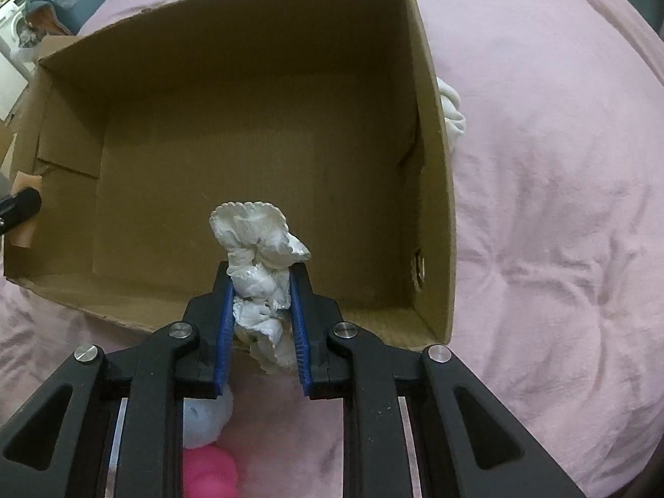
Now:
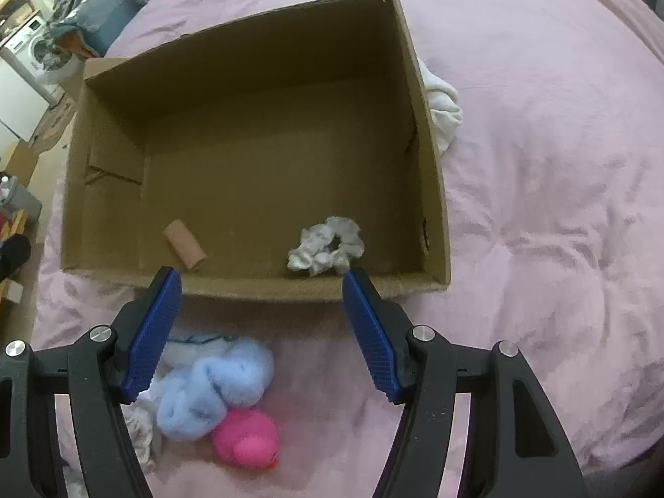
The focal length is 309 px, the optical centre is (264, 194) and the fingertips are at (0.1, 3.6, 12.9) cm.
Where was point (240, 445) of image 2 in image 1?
[196, 487]
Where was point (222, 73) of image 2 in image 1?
[193, 56]
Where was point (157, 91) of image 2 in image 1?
[119, 74]
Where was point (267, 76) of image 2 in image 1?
[245, 62]
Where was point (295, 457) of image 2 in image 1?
[258, 496]
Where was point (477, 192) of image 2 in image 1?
[475, 213]
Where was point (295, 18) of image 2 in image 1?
out of view
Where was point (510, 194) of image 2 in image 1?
[510, 217]
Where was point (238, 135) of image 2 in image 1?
[208, 130]
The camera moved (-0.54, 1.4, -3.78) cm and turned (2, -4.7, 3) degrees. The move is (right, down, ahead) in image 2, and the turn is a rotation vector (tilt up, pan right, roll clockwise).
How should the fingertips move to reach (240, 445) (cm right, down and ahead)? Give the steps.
Match in image 1: (196, 487)
Lens distortion: too large to triangulate
Estimated depth ≈ 14.4 cm
Right of the camera ≈ -1.5 cm
Down from the camera ≈ 15.5 cm
Offset = (right, down, depth) - fingertips = (-1.5, 15.5, 14.4) - (0.1, 3.6, 12.9) = (-1.6, 11.9, 1.5) cm
Between the fingers? no
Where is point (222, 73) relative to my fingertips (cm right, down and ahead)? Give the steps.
Match in image 1: (193, 56)
Lens distortion: too large to triangulate
Estimated depth ≈ 26.0 cm
Right of the camera ≈ -3.7 cm
Down from the camera ≈ -10.8 cm
Offset = (right, down, depth) - fingertips = (-3.7, -10.8, 26.0) - (0.1, 3.6, 12.9) = (-3.8, -14.4, 13.1) cm
Between the fingers? no
